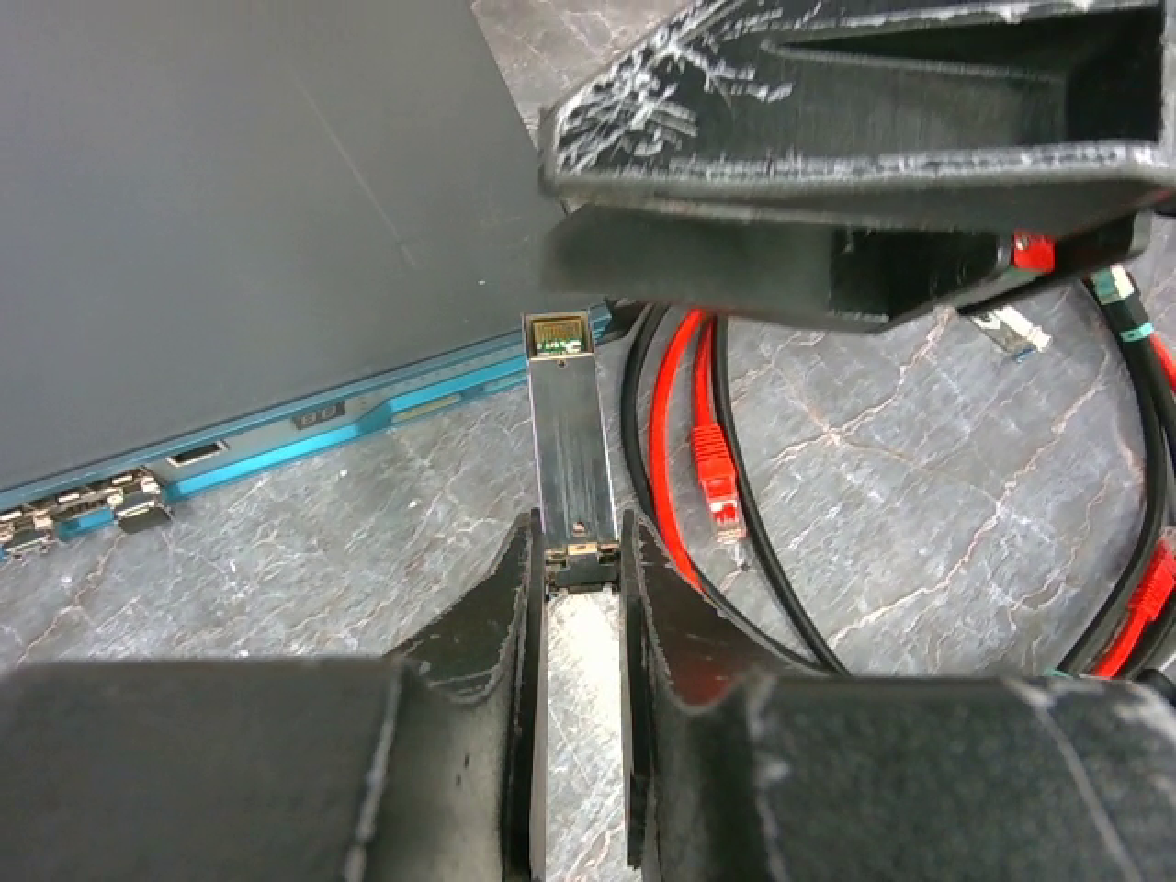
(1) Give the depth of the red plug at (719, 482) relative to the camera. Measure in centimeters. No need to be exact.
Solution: 26 centimeters.
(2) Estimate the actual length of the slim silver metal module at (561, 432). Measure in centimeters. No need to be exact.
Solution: 5 centimeters.
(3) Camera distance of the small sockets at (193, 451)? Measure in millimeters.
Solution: 214 millimeters.
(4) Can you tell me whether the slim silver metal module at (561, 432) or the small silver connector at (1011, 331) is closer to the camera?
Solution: The slim silver metal module.
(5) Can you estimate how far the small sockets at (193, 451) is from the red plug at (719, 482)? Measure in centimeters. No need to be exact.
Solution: 17 centimeters.
